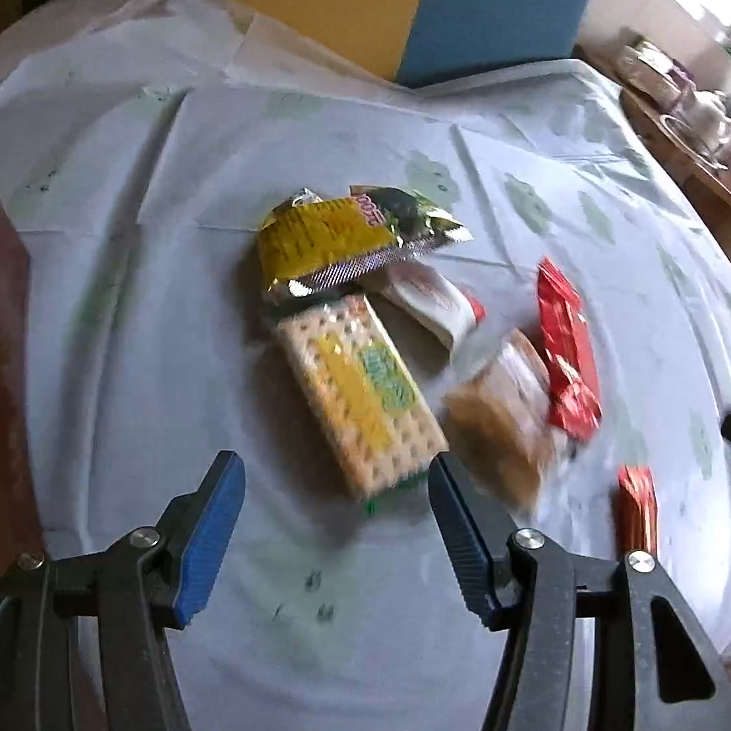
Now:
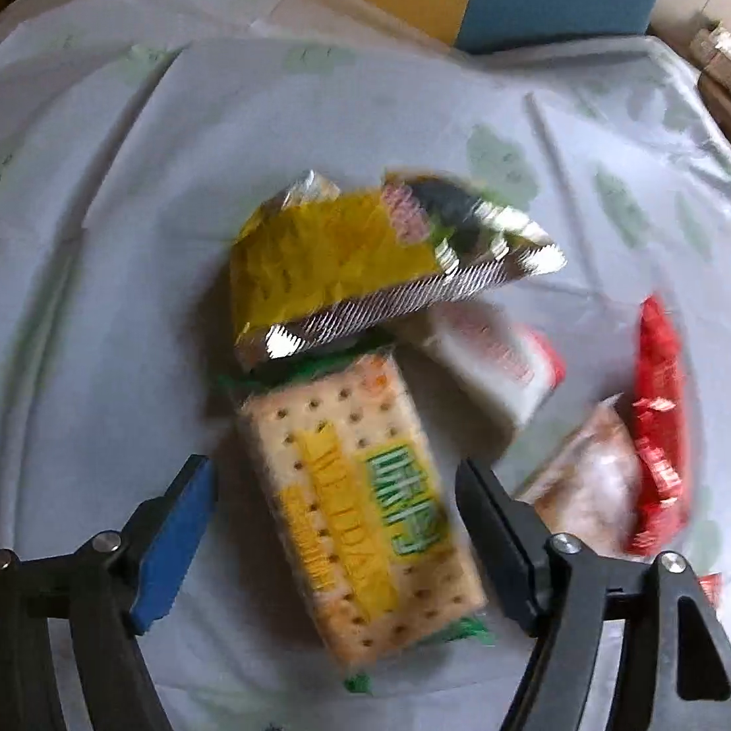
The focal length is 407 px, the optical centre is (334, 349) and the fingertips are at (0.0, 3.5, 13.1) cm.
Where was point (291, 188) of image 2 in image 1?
[294, 197]
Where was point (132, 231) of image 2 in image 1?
[177, 226]
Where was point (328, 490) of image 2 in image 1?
[337, 371]
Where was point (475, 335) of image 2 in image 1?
[418, 287]
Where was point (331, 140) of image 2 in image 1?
[311, 166]
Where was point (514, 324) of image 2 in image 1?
[445, 282]
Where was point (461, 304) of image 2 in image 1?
[406, 265]
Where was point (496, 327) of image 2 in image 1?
[432, 283]
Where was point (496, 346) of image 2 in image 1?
[434, 294]
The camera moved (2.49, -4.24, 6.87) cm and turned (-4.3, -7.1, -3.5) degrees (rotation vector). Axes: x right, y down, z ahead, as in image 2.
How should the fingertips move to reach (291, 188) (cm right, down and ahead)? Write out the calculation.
Match in image 1: (294, 197)
Lens distortion: small
With the camera's turn undone = (294, 197) rotated by (4.3, 7.1, 3.5) degrees = (355, 161)
Disparity in x = 355 - 291 = 64 px
Pixels from centre = 355 - 334 = 21 px
Depth = (focal length · move right - pixels from centre · move ahead) / disparity = (407 · 2.49 - 21 · 6.87) / 64 = (1013.43 - 144.27) / 64 = 869.16 / 64 = 13.6 cm
Right of the camera ≈ -1.5 cm
Down from the camera ≈ -5.7 cm
Offset = (right, down, depth) - fingertips = (-1.5, -5.7, 13.6) - (0.0, 3.5, 13.1) = (-1.5, -9.2, 0.5) cm
Between the fingers? no
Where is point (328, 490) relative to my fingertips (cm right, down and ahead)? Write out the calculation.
Match in image 1: (337, 371)
Lens distortion: small
With the camera's turn undone = (337, 371) rotated by (4.3, 7.1, 3.5) degrees = (387, 342)
Disparity in y = 342 - 490 = -148 px
Pixels from centre = 342 - 349 = -7 px
Depth = (focal length · move down - pixels from centre · move ahead) / disparity = (407 · (-4.24) - (-7) · 6.87) / (-148) = (-1725.68 - (-48.09)) / (-148) = -1677.59 / (-148) = 11.3 cm
Right of the camera ≈ -0.2 cm
Down from the camera ≈ 4.1 cm
Offset = (right, down, depth) - fingertips = (-0.2, 4.1, 11.3) - (0.0, 3.5, 13.1) = (-0.2, 0.6, -1.8) cm
Between the fingers? yes
